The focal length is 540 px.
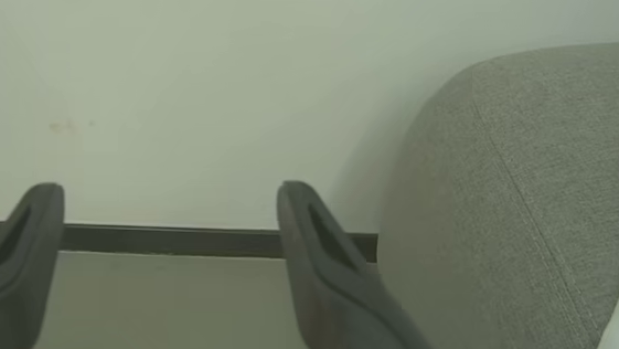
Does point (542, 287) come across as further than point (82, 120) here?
No

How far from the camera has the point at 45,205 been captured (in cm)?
9.6

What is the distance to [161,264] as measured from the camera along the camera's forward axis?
0.72 meters

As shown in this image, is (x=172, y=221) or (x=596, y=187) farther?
(x=172, y=221)

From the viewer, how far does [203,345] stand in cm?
62.7

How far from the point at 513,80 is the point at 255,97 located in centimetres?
25.1

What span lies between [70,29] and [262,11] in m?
0.20

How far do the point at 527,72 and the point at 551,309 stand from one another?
21.7 centimetres

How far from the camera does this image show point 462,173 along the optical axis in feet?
1.34

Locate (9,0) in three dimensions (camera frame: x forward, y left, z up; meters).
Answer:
(0.507, 0.306, 0.181)

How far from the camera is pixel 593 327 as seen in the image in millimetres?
280

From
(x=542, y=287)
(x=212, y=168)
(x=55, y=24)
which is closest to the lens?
(x=542, y=287)

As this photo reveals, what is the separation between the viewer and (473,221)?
14.86 inches

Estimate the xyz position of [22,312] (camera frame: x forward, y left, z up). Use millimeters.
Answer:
(82, 47, -23)

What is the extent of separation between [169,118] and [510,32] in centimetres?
35.2

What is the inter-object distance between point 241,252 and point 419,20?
36.7cm

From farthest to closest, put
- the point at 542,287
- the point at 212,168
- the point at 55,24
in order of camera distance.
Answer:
the point at 212,168 → the point at 55,24 → the point at 542,287

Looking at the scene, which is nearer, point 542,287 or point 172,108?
point 542,287

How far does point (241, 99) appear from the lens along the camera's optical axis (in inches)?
23.17

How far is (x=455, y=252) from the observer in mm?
384

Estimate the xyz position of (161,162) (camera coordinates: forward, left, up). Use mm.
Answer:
(640, 179, 15)

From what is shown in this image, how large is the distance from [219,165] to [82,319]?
0.27 meters

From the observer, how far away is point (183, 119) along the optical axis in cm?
60.2
